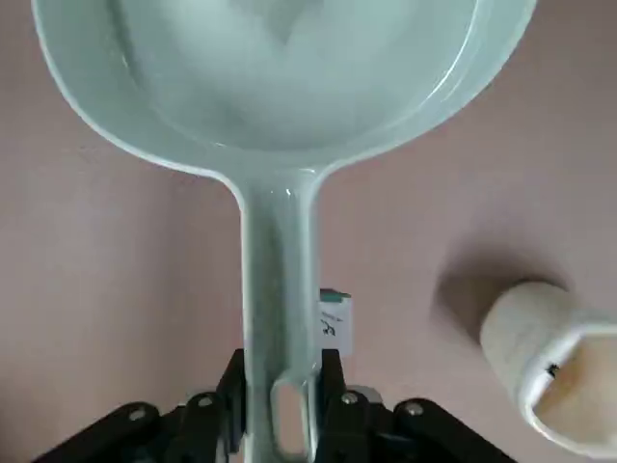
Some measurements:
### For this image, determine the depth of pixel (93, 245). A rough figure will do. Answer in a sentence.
The distance from the camera to pixel (93, 245) comes out to 490 mm.

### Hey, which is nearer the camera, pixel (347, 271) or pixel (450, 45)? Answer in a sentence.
The nearer to the camera, of pixel (347, 271) and pixel (450, 45), is pixel (450, 45).

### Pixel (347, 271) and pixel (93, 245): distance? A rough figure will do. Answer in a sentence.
As the crow flies, pixel (347, 271) to pixel (93, 245) is 335 mm.

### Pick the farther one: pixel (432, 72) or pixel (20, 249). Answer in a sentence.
Between pixel (432, 72) and pixel (20, 249), the one lying at greater depth is pixel (20, 249).

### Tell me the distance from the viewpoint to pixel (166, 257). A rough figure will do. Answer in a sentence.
The range from the camera to pixel (166, 257) is 486 mm.

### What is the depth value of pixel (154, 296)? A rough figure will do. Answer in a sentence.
The distance from the camera to pixel (154, 296) is 501 mm.

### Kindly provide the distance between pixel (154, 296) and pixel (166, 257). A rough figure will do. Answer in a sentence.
The vector from pixel (154, 296) to pixel (166, 257) has a length of 60 mm.

